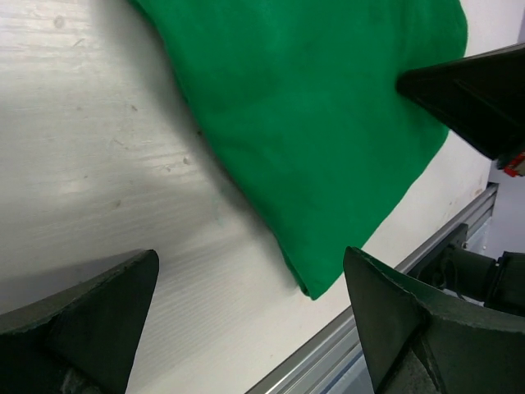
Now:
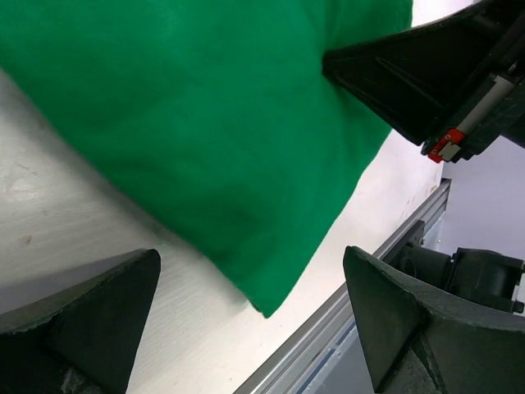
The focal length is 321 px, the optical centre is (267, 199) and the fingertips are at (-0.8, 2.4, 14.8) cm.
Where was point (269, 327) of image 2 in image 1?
[310, 310]
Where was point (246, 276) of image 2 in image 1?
[301, 256]
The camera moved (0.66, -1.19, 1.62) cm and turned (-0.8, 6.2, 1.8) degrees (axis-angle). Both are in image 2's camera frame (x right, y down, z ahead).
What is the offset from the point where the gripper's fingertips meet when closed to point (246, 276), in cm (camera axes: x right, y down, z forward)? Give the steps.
In image 1: (301, 256)
Lens distortion: small
With the camera's turn undone = (301, 256) rotated by (0.8, -6.2, -1.8) degrees = (268, 251)
Shift in y = 251 - 276 = -25 px
Pixels from centre = 251 - 199 = 52 px
Depth = (focal length * move down - pixels from centre * move ahead) / shift = (321 * (-1.19) - 52 * 1.62) / (-25) = (-381.99 - 84.24) / (-25) = -466.23 / (-25) = 18.6 cm
Right of the camera = (x - centre x) * depth / focal length = (246 - 267) * 18.6 / 321 = -1.2 cm
Down from the camera = (y - centre y) * depth / focal length = (276 - 199) * 18.6 / 321 = 4.5 cm
Offset = (right, down, depth) - fingertips = (-1.2, 4.5, 18.6) - (-0.8, 2.4, 14.8) = (-0.4, 2.1, 3.8) cm
Between the fingers? no
